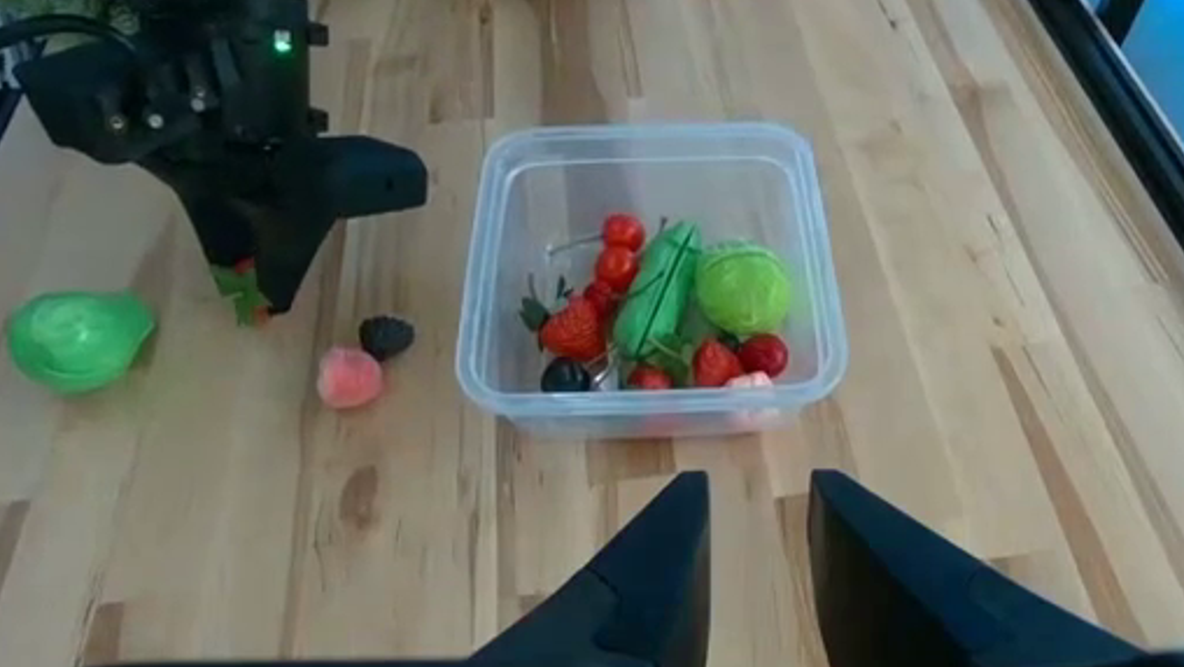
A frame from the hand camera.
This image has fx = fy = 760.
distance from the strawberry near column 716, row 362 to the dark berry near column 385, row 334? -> About 172 millimeters.
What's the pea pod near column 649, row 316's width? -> About 30 millimeters.
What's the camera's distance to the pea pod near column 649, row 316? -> About 377 millimeters.
